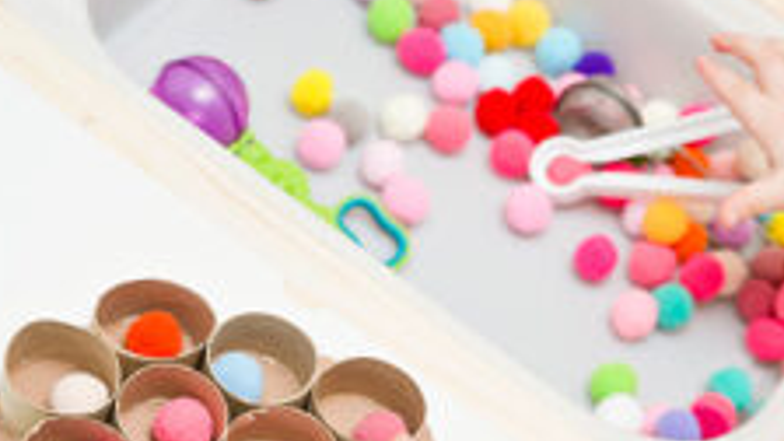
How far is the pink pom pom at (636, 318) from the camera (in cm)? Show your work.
Edges: (633, 288), (633, 342)
True size ≈ 3.3 cm
Size in the image = 342 - 288 = 54 px
Focal length ≈ 1660 px
Distance = focal length × true size / size in the image = 1660 × 3.3 / 54 = 101.4 cm
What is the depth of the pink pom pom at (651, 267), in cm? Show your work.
Edges: (626, 264), (677, 264)
True size ≈ 3.1 cm
Size in the image = 677 - 626 = 51 px
Distance = focal length × true size / size in the image = 1660 × 3.1 / 51 = 100.9 cm
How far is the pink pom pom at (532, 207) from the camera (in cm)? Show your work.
Edges: (528, 183), (528, 238)
True size ≈ 3.4 cm
Size in the image = 238 - 183 = 55 px
Distance = focal length × true size / size in the image = 1660 × 3.4 / 55 = 102.6 cm
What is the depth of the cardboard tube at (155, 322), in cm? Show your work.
Edges: (93, 325), (216, 325)
True size ≈ 5.7 cm
Size in the image = 216 - 93 = 123 px
Distance = focal length × true size / size in the image = 1660 × 5.7 / 123 = 76.9 cm
